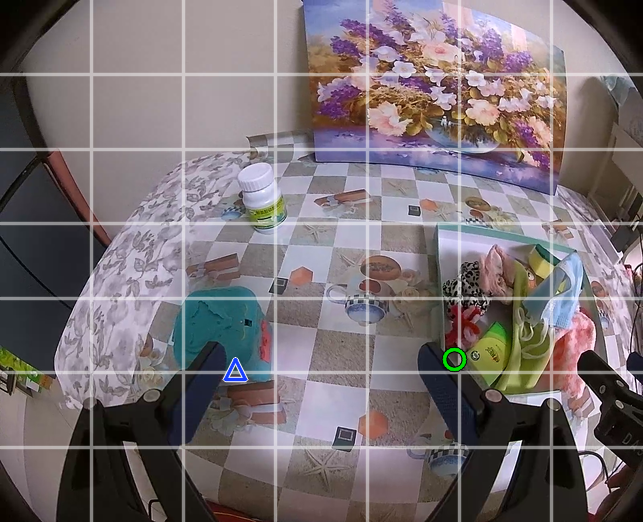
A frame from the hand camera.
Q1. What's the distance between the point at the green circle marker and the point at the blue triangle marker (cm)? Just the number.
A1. 22

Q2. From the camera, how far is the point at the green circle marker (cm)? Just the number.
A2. 23

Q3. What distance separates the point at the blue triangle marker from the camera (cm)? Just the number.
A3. 19

